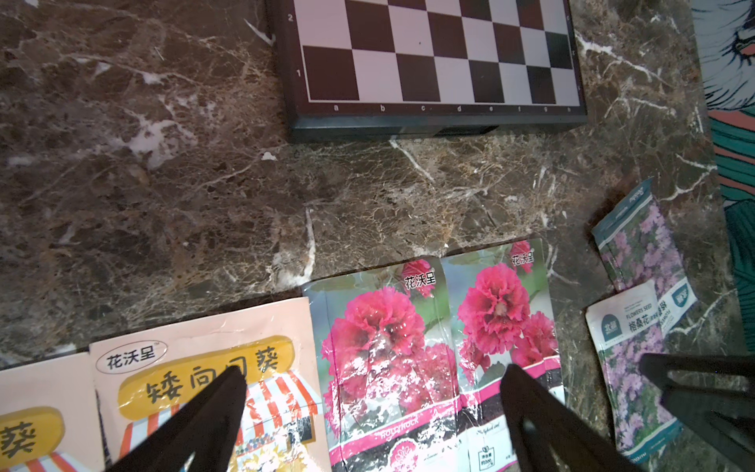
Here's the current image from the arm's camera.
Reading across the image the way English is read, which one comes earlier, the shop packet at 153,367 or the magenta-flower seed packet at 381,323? The shop packet
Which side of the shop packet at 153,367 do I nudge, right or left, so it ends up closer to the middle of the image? Left
